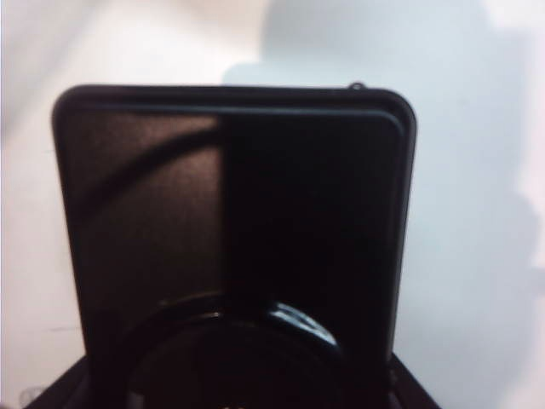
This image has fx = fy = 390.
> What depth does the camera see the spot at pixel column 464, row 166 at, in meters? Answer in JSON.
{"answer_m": 0.151}
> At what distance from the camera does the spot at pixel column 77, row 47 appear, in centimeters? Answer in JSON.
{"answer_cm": 17.1}
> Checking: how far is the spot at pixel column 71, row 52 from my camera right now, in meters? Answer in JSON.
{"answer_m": 0.172}
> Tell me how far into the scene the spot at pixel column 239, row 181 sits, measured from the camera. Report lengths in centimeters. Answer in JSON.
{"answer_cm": 7.3}
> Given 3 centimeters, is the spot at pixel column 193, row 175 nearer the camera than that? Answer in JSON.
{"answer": false}
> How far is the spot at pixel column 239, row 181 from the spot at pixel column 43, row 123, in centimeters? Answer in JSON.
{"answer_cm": 15.4}
